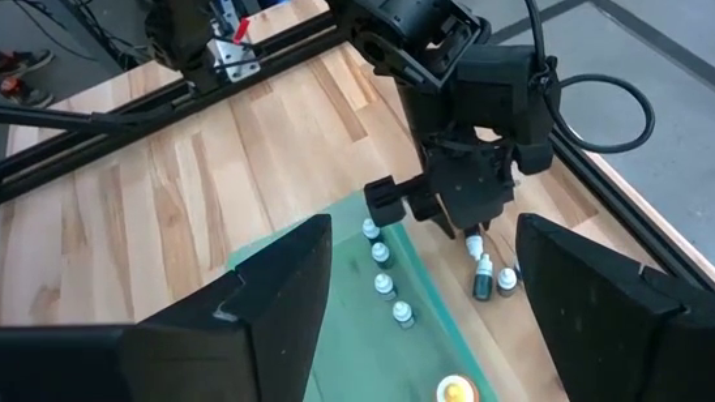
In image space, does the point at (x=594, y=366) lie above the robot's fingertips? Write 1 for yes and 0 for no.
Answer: 0.
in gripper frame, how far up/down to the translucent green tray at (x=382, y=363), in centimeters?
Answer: 28.0 centimeters down.
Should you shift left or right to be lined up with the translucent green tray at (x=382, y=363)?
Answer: Left.
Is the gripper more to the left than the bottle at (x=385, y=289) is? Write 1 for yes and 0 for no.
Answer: 0
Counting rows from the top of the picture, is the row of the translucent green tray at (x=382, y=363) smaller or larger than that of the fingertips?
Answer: Larger.
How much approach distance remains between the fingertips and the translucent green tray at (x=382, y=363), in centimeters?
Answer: 23.0 centimeters.
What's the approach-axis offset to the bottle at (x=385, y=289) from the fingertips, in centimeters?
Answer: 26.2 centimeters.
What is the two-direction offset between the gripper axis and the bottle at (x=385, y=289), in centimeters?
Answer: 1.8 centimeters left, 21.4 centimeters down.
